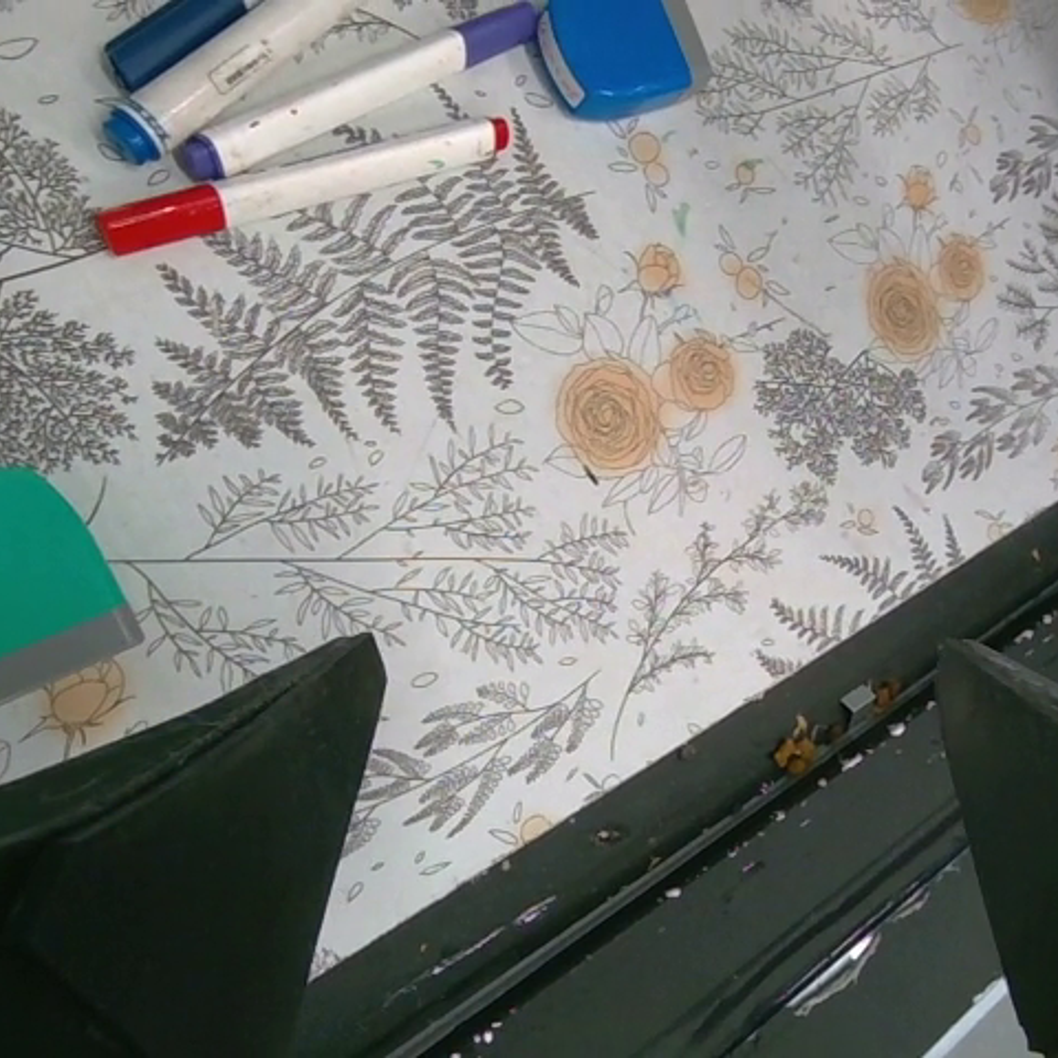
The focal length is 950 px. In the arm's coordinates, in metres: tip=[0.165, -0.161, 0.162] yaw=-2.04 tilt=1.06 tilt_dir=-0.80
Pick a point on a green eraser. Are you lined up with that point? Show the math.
Green eraser: at (5, 600)
Spot straight below the gripper: (401, 643)
Error right in the image ≈ -0.098 m
Error up in the image ≈ 0.010 m
Image right, in the arm's axes = (cos(yaw), sin(yaw)) = (cos(-2.04), sin(-2.04)) = (-0.452, -0.892)
Image up, in the arm's axes = (-sin(yaw), cos(yaw)) = (0.892, -0.452)
Move = error right * image right + error up * image up = -0.098 * (-0.452, -0.892) + 0.010 * (0.892, -0.452) = (0.053, 0.083) m
New position = tip + move = (0.165, -0.161) + (0.053, 0.083) = (0.218, -0.078) m
Length of the move = sqrt(0.053^2 + 0.083^2) = 0.098 m
Lined up (within 0.02 m)? 0.098 >= 0.02, so no
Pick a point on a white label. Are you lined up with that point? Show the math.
White label: at (239, 67)
Spot straight below the gripper: (401, 643)
Error right in the image ≈ -0.055 m
Error up in the image ≈ 0.158 m
Image right, in the arm's axes = (cos(yaw), sin(yaw)) = (cos(-2.04), sin(-2.04)) = (-0.452, -0.892)
Image up, in the arm's axes = (-sin(yaw), cos(yaw)) = (0.892, -0.452)
Move = error right * image right + error up * image up = -0.055 * (-0.452, -0.892) + 0.158 * (0.892, -0.452) = (0.166, -0.022) m
New position = tip + move = (0.165, -0.161) + (0.166, -0.022) = (0.331, -0.183) m
Length of the move = sqrt(0.166^2 + (-0.022)^2) = 0.167 m
Lined up (within 0.02 m)? 0.167 >= 0.02, so no
